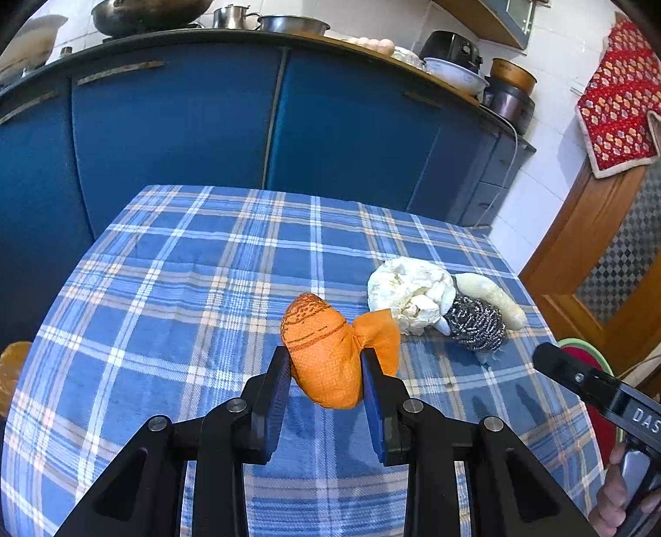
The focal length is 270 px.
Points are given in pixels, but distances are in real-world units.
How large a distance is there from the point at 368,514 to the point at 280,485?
2.13 inches

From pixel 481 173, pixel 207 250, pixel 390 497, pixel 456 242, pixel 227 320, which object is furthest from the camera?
pixel 481 173

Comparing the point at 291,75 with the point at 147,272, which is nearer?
the point at 147,272

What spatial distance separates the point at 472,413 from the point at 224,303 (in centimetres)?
21.5

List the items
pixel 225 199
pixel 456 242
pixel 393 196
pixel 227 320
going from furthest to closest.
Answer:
pixel 393 196 > pixel 456 242 > pixel 225 199 > pixel 227 320

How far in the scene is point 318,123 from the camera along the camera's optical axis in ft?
1.601

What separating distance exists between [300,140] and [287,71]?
0.493ft

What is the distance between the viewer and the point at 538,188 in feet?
3.249

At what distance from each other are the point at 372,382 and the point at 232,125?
476mm

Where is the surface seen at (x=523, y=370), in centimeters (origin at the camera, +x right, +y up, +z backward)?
(19.4, -9.9, -20.3)

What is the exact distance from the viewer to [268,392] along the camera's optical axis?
0.083 metres

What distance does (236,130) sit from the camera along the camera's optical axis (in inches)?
16.49

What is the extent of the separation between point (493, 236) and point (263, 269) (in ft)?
4.664

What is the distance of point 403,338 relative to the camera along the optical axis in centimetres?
21.0

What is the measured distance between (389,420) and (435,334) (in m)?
0.169

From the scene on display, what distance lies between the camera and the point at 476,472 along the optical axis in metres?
0.052

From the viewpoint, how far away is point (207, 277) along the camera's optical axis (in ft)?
0.706

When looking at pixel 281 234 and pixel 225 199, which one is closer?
pixel 281 234

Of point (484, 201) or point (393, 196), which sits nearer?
point (393, 196)

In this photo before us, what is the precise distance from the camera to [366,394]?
0.094 meters

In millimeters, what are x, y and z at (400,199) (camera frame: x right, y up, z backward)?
(211, 208, -772)

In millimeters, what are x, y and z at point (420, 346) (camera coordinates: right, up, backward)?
(75, -64, -207)

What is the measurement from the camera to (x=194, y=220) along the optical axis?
27.4 cm
